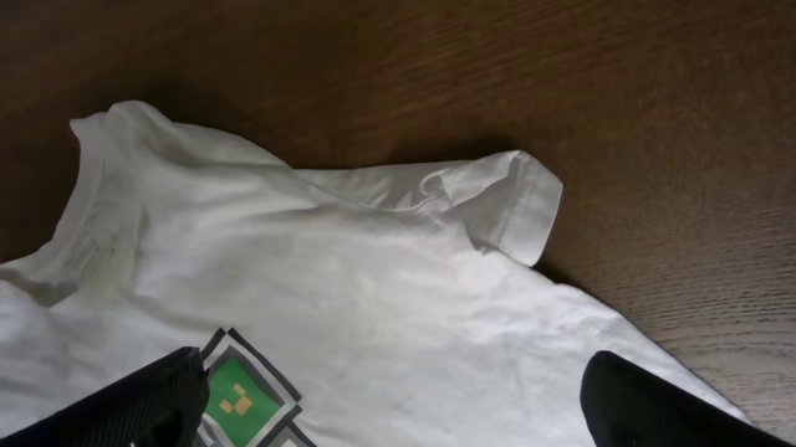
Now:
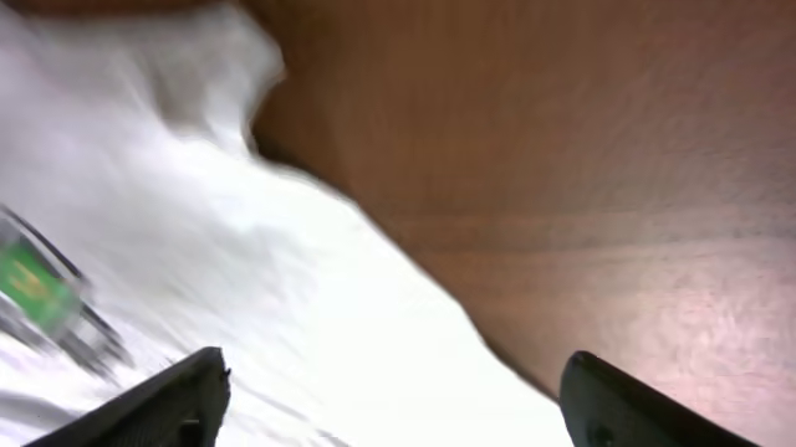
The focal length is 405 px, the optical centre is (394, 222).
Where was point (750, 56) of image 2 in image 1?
[667, 212]
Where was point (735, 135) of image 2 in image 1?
[674, 270]
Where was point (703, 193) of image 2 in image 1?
[661, 317]
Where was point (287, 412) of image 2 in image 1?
out of view
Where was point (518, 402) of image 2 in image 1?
out of view
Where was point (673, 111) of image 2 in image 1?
[619, 254]
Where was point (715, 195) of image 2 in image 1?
[672, 318]
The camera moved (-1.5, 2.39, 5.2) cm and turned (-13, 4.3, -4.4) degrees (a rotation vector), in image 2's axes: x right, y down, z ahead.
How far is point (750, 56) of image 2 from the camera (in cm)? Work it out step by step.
Same point in image 1: (667, 212)
Lens distortion: small
Corrected for the turn = (667, 212) rotated by (13, -4.3, 4.4) degrees = (634, 140)
Shift in x = 634 − 750 = -116 px
Pixels from centre = 634 − 394 = 240 px
Depth = (focal length × move right − pixels from centre × move ahead) / shift = (405 × (-1.5) − 240 × 5.2) / (-116) = (-607.5 − 1248) / (-116) = -1855.5 / (-116) = 16.0 cm
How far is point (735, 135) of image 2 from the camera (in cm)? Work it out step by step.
Same point in image 1: (674, 270)
Lens distortion: small
Corrected for the turn = (674, 270) rotated by (13, -4.3, 4.4) degrees = (629, 197)
Shift in x = 629 − 735 = -106 px
Pixels from centre = 629 − 394 = 235 px
Depth = (focal length × move right − pixels from centre × move ahead) / shift = (405 × (-1.5) − 235 × 5.2) / (-106) = (-607.5 − 1222) / (-106) = -1829.5 / (-106) = 17.3 cm
